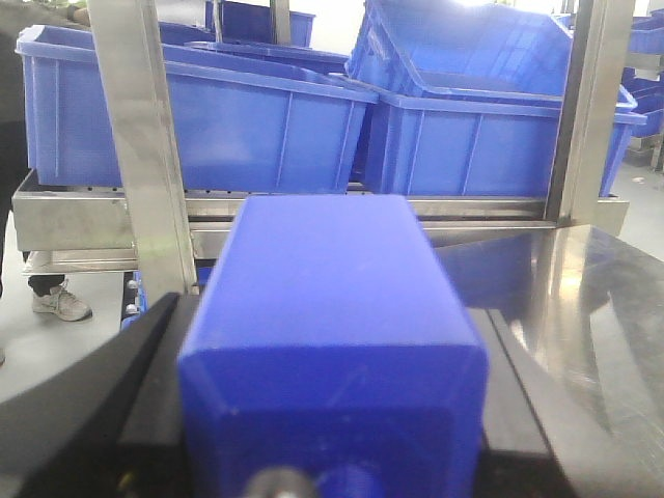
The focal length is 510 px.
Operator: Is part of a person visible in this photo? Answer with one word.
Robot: Yes
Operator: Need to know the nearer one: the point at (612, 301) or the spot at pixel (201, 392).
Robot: The spot at pixel (201, 392)
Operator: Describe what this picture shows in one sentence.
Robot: A blue, blocky object fills the lower middle of the view above a shiny metal surface, with large blue plastic bins on a metal rack behind it and part of a person at the left.
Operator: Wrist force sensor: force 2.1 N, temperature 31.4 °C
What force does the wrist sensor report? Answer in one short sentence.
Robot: The wrist sensor reports a force of 2.1 N.
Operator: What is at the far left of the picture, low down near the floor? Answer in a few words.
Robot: A person's shoe
